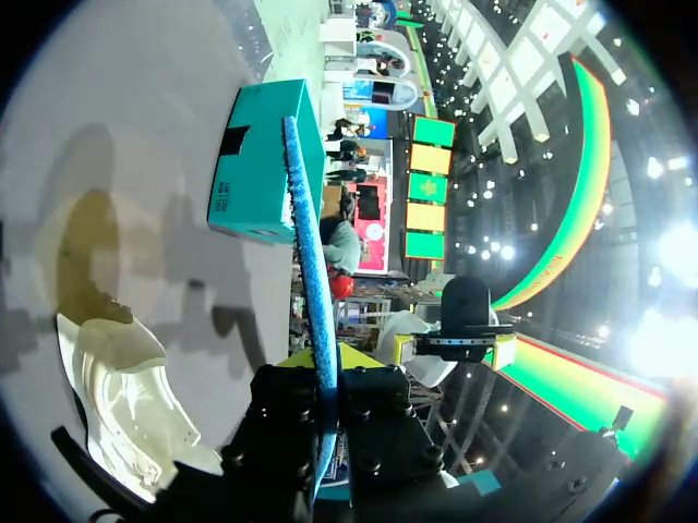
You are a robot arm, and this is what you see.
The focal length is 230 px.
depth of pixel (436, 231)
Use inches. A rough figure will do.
262 inches

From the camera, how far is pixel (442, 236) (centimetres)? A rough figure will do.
665 centimetres

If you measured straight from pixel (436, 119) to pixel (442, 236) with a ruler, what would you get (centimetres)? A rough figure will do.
378 centimetres

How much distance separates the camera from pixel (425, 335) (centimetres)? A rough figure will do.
27 centimetres

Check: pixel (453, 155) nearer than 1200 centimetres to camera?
yep

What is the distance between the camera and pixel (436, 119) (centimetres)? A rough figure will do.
575 centimetres

